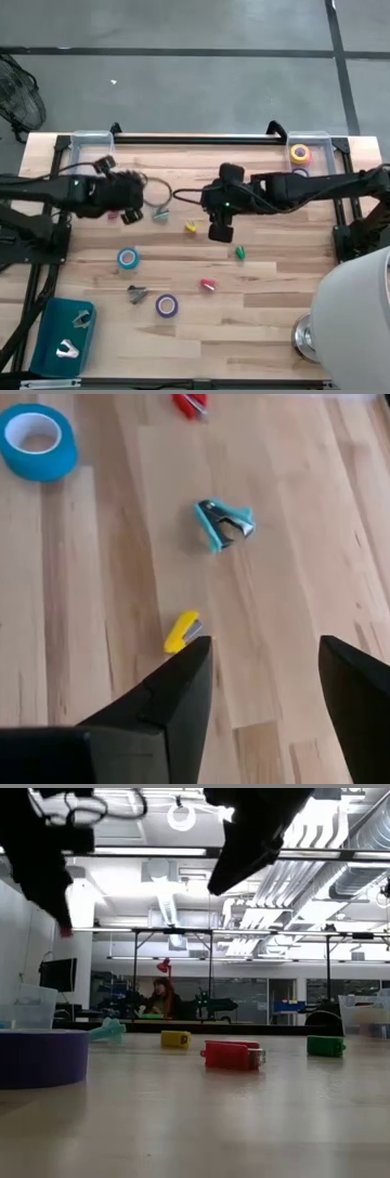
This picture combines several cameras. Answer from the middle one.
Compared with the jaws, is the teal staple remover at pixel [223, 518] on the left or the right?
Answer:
left
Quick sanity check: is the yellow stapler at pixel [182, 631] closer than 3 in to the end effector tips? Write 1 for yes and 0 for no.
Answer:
0
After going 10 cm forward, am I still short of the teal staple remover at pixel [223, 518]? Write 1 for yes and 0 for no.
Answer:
1
